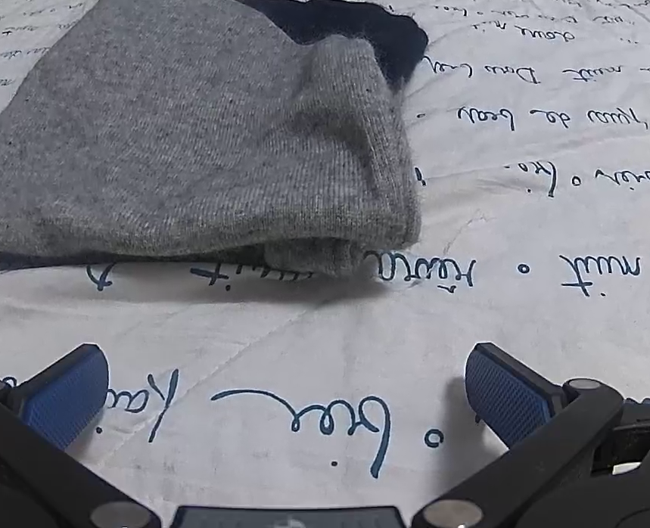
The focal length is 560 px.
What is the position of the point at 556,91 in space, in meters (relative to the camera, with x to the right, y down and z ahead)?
(0.145, -0.104, 0.321)

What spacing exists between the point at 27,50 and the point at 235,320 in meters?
0.392

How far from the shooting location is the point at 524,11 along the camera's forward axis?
1.491 feet

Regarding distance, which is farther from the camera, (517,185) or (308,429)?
(517,185)

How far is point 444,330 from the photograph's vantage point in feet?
0.584

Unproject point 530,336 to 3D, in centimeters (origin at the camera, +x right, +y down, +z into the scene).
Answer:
(6.7, 2.4, 17.5)

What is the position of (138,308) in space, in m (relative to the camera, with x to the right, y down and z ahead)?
(-0.062, 0.015, 0.183)

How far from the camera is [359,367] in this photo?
0.546 feet

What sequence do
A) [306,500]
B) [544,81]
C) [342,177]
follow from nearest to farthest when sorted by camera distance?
[306,500]
[342,177]
[544,81]

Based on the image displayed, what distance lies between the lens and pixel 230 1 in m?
0.321

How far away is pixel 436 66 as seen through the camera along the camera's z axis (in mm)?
347

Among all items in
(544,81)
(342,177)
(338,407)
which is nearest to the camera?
(338,407)

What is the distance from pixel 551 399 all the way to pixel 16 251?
0.179 m

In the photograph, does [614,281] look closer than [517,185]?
Yes

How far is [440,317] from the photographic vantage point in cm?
18.2

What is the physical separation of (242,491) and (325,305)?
70 millimetres

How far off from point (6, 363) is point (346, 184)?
126 mm

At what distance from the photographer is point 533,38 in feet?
1.258

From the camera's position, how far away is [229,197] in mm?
177

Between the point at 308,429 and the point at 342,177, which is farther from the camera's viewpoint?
the point at 342,177

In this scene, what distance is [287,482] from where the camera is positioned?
0.137 meters

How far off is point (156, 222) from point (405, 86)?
0.645 feet

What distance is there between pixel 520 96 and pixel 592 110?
0.045 m
